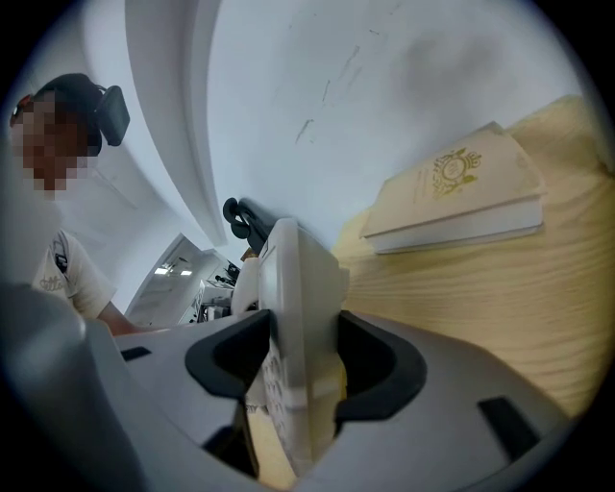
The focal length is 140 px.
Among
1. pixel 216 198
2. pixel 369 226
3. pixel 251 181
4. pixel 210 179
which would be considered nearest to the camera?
pixel 369 226

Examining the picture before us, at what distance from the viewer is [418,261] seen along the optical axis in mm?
157

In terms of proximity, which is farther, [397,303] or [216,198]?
[216,198]

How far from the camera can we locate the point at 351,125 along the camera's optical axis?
23.1 cm

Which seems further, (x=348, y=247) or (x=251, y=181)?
(x=251, y=181)

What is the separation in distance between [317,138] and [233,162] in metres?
0.39

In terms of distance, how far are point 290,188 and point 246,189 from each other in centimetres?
27.7

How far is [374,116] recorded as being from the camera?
0.20m

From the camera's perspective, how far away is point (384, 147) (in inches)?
9.16

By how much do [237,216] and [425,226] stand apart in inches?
31.46

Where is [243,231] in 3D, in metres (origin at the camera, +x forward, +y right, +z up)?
(0.803, -0.356, 0.066)

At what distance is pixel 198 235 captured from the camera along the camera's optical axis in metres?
2.26

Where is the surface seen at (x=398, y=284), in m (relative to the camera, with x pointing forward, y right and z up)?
(0.167, 0.122, -0.056)

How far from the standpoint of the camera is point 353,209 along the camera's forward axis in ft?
1.35

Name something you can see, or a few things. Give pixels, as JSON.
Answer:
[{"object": "cream book", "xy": [460, 192]}]

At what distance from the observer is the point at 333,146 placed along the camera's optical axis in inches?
11.27

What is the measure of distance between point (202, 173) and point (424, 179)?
1.00 metres

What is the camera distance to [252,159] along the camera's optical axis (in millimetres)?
443
